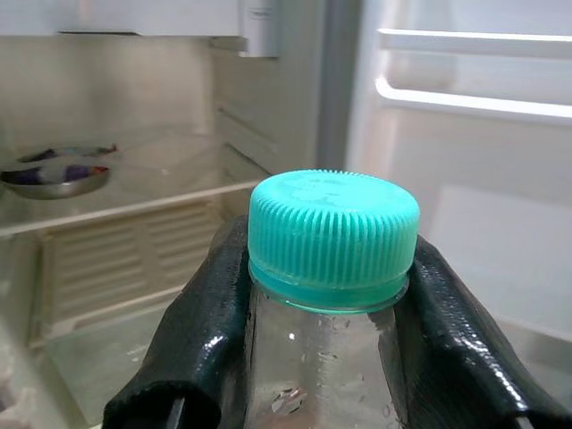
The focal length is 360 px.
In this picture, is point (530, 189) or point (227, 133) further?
point (227, 133)

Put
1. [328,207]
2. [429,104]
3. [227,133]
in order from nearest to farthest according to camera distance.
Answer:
1. [328,207]
2. [429,104]
3. [227,133]

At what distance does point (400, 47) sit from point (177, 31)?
265 millimetres

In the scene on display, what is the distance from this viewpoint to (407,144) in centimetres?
35.7

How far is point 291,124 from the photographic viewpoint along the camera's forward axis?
47.0 cm

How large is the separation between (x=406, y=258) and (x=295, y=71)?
1.325ft

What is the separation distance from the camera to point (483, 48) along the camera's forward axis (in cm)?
25.0

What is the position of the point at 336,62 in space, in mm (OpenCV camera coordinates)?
(50, -147, 363)

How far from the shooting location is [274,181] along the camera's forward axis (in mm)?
74

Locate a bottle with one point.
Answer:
(326, 348)

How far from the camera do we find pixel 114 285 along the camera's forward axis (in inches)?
22.21

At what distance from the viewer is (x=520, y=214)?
1.122ft

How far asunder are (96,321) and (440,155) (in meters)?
0.498

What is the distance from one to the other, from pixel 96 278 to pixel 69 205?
0.504 ft

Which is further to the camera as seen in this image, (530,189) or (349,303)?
(530,189)

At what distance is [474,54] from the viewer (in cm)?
25.5

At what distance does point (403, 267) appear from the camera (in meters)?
0.066

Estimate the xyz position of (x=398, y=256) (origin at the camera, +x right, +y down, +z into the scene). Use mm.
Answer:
(19, 8, 63)
